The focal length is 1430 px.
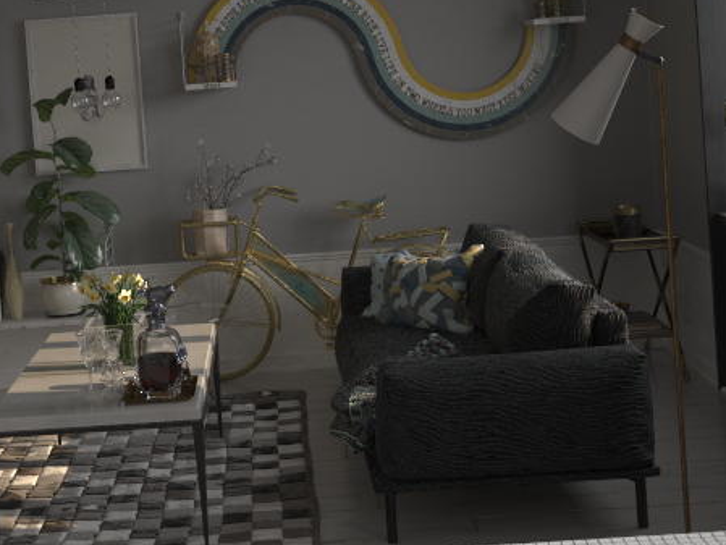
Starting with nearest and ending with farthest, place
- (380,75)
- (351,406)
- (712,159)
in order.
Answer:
(351,406) < (712,159) < (380,75)

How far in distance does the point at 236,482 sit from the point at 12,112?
8.64ft

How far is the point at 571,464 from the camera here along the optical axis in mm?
4838

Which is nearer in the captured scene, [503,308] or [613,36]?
[503,308]

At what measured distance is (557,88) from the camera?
7378 millimetres

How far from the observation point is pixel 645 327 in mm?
6935

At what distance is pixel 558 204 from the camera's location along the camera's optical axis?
294 inches

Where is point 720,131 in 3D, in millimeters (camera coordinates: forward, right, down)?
(6471, 1570, -629)

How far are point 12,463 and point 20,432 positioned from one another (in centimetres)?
132

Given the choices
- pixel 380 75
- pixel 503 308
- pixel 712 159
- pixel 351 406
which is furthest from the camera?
pixel 380 75

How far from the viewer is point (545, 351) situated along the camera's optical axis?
16.1 ft

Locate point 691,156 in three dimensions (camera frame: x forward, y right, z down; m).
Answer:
(6.83, 1.52, -0.55)

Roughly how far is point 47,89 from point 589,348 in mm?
3474

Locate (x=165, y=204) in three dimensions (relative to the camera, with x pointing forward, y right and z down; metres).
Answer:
(7.34, -1.02, -0.35)

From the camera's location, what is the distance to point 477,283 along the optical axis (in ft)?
19.9

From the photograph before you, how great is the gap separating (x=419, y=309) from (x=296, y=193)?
138 centimetres

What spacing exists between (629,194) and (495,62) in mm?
965

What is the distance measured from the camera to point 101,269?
734 centimetres

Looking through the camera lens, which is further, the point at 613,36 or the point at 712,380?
the point at 613,36

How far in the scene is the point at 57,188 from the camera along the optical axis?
23.9 ft

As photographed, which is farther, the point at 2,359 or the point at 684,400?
the point at 2,359

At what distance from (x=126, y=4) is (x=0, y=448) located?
2.37 metres

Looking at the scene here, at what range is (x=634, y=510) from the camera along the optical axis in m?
5.14
